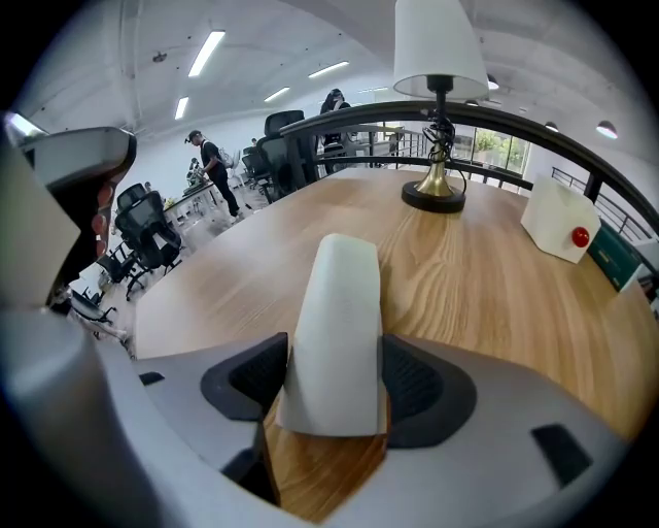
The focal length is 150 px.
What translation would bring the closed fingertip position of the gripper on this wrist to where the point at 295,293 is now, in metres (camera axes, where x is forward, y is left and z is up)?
(0.048, 0.031, 0.020)

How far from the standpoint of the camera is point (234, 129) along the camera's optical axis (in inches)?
137.14

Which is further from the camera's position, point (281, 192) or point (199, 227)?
point (199, 227)

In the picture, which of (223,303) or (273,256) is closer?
(223,303)

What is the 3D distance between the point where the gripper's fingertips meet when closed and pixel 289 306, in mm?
51

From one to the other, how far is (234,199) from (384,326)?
3.243 m

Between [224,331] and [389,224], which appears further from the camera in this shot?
[389,224]

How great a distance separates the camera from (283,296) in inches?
6.07

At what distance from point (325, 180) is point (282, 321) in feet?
1.589

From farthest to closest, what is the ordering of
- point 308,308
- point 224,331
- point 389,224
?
point 389,224 → point 224,331 → point 308,308

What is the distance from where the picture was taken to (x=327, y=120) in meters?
0.602

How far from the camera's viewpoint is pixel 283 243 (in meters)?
0.229

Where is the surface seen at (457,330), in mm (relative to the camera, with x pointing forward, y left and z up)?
(100, -102, -56)

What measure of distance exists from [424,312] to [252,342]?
129 millimetres

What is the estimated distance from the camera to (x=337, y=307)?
96 mm

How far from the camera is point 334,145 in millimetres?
1610

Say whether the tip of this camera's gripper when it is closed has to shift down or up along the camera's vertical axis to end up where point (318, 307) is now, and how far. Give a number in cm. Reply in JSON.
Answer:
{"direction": "up", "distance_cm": 2.3}

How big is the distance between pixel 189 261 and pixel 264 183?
1.435m

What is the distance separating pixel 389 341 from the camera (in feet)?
0.251

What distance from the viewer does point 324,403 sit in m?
0.062

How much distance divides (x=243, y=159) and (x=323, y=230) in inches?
193.33

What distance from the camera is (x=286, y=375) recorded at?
0.076m

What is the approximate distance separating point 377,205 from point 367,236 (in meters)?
0.109

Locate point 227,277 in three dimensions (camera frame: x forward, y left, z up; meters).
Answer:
(0.189, 0.144, -0.023)

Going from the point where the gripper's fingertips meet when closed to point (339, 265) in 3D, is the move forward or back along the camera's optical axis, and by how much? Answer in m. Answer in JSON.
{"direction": "forward", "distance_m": 0.022}

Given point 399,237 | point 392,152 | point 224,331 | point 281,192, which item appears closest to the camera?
point 224,331

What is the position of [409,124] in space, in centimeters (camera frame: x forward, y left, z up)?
(324.6, -215.9, 382.8)
